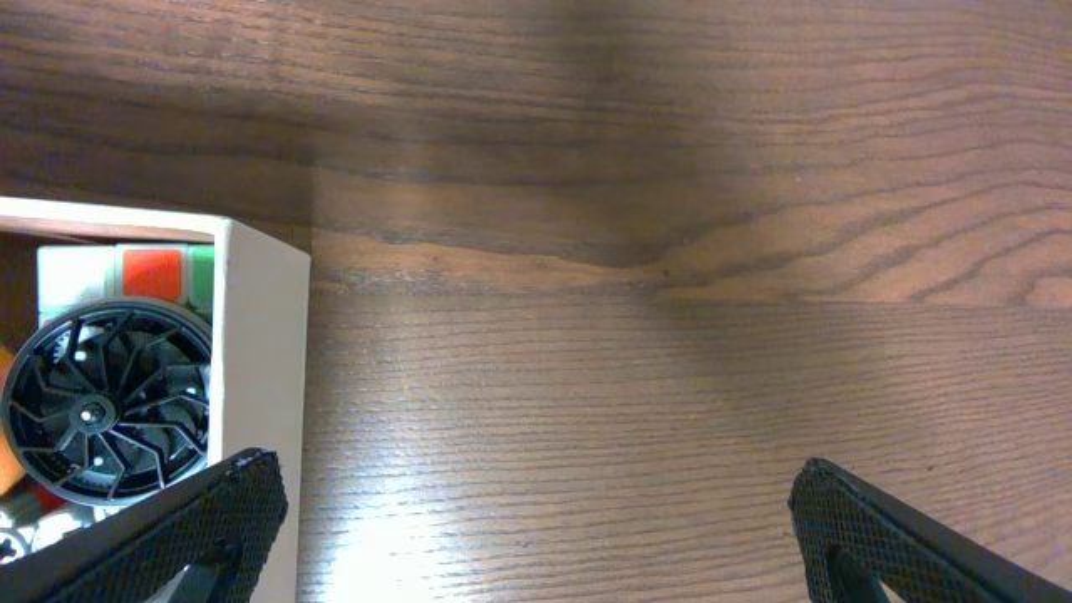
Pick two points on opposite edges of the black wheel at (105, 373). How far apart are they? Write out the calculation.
True size ≈ 4.9 cm
Edges: (102, 505), (107, 300)
Size in pixels = sqrt((107 - 102)^2 + (505 - 300)^2) = 205 px
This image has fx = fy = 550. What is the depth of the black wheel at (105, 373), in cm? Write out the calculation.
Depth = focal length * true size / size in pixels = 550 * 4.9 / 205 = 13.1 cm
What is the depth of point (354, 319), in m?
0.222
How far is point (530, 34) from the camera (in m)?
0.240
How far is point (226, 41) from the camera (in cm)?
21.3
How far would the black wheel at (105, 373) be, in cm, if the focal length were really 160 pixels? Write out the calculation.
Depth = focal length * true size / size in pixels = 160 * 4.9 / 205 = 3.8 cm
